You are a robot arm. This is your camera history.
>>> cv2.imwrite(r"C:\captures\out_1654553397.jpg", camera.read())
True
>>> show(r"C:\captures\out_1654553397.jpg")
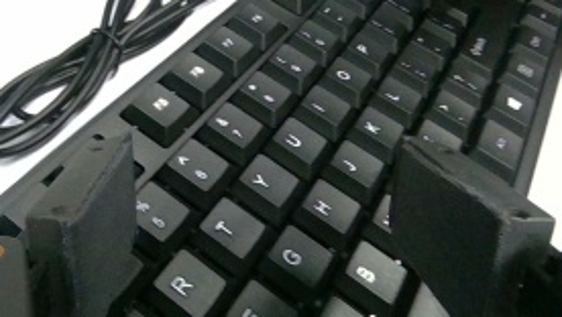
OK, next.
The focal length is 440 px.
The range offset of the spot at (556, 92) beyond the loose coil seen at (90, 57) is 2.6 inches.
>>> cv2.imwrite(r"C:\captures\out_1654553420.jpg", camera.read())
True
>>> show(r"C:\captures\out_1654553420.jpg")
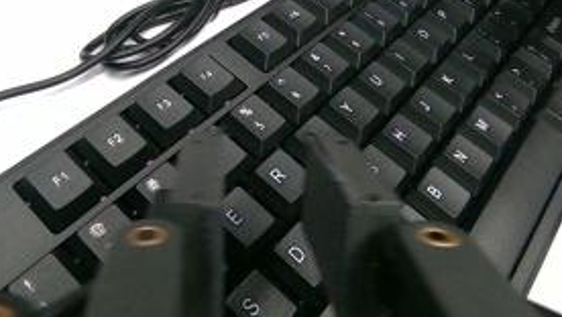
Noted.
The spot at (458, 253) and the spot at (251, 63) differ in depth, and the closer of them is the spot at (458, 253).
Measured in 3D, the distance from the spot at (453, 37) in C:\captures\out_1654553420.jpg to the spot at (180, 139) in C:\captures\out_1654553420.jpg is 4.9 inches.
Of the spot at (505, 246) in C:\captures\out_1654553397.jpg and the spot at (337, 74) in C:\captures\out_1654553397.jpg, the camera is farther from the spot at (337, 74) in C:\captures\out_1654553397.jpg.
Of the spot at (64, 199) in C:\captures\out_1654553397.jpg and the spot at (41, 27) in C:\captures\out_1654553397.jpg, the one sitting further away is the spot at (41, 27) in C:\captures\out_1654553397.jpg.
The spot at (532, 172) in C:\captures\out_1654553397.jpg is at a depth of 6.7 inches.
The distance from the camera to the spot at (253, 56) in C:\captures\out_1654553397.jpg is 6.3 inches.
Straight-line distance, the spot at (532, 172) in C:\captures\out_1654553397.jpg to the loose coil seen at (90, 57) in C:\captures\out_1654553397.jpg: 6.5 inches.
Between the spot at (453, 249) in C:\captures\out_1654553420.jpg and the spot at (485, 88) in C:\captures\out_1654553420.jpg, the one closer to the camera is the spot at (453, 249) in C:\captures\out_1654553420.jpg.
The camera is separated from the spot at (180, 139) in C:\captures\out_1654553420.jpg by 5.2 inches.
